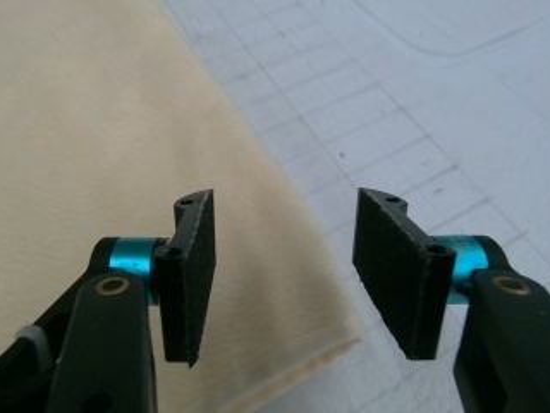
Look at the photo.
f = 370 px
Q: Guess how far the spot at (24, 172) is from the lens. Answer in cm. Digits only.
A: 16.1
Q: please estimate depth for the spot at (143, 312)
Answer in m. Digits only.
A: 0.060
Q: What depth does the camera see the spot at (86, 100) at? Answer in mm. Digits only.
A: 183
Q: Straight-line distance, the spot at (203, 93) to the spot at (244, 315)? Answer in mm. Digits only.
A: 113
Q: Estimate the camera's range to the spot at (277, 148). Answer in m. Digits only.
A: 0.174
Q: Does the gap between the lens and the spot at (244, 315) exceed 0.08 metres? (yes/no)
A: Yes
